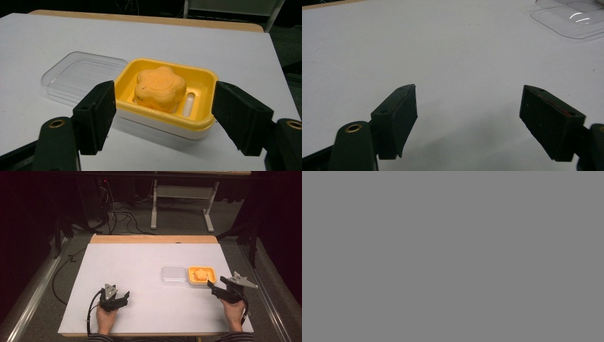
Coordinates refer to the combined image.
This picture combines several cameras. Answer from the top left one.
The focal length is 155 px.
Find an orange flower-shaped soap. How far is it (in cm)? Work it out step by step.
Position in the image: (160, 87)
Edge pixels: (137, 81), (183, 94)
Apparent size = √((183 - 137)² + (94 - 81)²) = 48 px
Physical size ≈ 5.9 cm
Distance from the camera = focal length × physical size / apparent size = 155 × 5.9 / 48 = 19.1 cm
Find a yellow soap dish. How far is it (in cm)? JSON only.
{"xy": [204, 76], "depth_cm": 20.8}
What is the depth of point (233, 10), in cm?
129.0
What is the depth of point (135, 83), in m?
0.234
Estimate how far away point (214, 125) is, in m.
0.190
